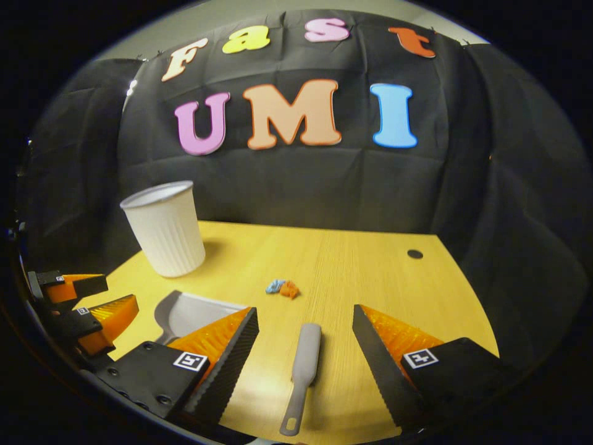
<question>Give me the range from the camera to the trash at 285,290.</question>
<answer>37.5 cm</answer>
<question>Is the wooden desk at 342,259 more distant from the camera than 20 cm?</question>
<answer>yes</answer>
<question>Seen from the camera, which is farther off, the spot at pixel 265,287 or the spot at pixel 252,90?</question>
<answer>the spot at pixel 252,90</answer>
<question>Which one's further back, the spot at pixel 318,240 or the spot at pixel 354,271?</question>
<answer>the spot at pixel 318,240</answer>
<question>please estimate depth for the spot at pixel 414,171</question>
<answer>52.8 cm</answer>
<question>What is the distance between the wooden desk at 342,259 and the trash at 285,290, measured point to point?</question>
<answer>18.4 cm</answer>
